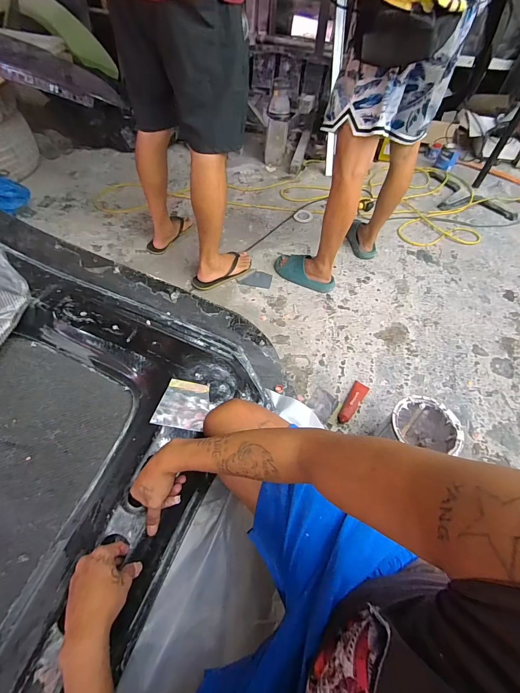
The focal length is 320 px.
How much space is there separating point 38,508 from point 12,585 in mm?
109

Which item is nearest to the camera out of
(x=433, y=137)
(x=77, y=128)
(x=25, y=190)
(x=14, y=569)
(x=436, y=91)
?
(x=14, y=569)

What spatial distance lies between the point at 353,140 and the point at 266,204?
755mm

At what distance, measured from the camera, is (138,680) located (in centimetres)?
46.2

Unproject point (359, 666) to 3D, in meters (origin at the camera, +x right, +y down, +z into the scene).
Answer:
(0.072, 0.232, 0.234)

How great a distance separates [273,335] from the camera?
45.44 inches

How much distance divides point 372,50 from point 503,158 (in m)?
1.70

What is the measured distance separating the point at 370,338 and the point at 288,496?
2.610 ft

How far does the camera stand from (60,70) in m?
1.29

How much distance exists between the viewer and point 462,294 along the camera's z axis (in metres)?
1.31

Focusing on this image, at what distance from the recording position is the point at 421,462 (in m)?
0.25

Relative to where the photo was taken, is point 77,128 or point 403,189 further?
point 77,128

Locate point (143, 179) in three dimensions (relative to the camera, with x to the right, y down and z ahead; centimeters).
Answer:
(-41.4, -59.3, 114.4)

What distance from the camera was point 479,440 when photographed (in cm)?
96.1

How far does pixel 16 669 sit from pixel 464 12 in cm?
139.4

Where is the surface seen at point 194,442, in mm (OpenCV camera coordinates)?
(-101, 148, 495)

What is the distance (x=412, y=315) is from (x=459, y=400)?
360 mm

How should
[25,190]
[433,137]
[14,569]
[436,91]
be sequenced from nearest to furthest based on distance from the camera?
[14,569], [436,91], [25,190], [433,137]

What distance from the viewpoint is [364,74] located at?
0.80m

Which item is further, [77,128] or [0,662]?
[77,128]

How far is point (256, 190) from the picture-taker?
66.04 inches

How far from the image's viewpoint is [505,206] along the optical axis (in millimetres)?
1623

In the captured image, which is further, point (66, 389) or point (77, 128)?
point (77, 128)
